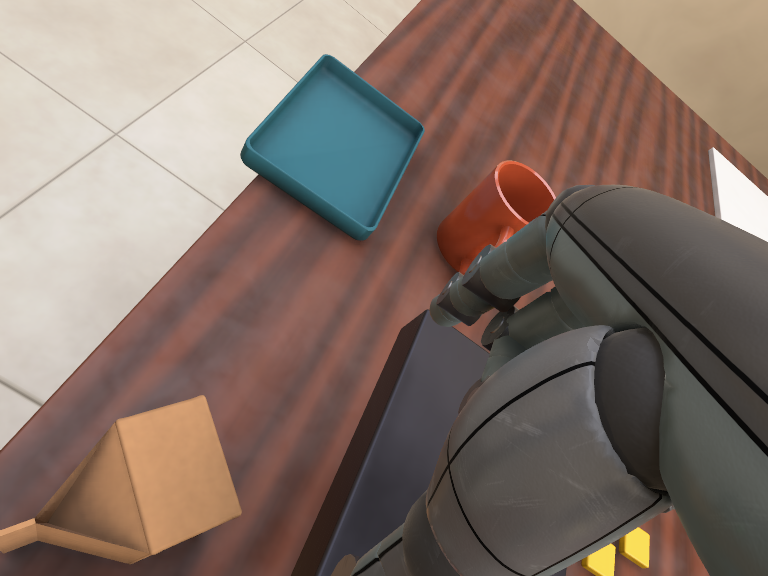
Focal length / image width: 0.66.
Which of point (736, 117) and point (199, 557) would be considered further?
point (736, 117)

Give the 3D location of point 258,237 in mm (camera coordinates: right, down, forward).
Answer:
(-100, -40, 410)

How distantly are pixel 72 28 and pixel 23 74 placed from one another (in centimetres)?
21.8

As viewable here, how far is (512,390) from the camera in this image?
0.301 ft

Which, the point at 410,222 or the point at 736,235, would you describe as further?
the point at 410,222

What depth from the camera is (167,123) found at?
1.34 meters

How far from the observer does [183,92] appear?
55.90 inches

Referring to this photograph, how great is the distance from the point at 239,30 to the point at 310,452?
165.6 cm

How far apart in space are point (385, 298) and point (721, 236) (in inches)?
14.29

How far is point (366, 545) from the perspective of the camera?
0.21m

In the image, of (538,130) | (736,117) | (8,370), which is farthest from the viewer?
(736,117)

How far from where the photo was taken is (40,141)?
115.1cm

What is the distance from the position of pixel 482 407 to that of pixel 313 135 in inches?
17.21

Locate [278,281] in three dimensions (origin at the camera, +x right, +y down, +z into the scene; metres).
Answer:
(-0.082, -0.005, 0.400)

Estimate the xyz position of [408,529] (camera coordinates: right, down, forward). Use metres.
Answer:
(0.005, 0.054, 0.116)

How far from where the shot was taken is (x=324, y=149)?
0.49 metres

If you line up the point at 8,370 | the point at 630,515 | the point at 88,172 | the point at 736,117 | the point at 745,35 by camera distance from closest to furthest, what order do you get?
1. the point at 630,515
2. the point at 8,370
3. the point at 88,172
4. the point at 745,35
5. the point at 736,117

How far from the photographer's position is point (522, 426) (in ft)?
0.29

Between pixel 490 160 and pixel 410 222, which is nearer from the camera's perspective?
pixel 410 222

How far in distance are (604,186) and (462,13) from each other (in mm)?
764

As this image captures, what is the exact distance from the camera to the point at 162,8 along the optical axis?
1527 millimetres

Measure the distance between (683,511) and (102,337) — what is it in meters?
1.14

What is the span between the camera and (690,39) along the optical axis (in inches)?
98.07
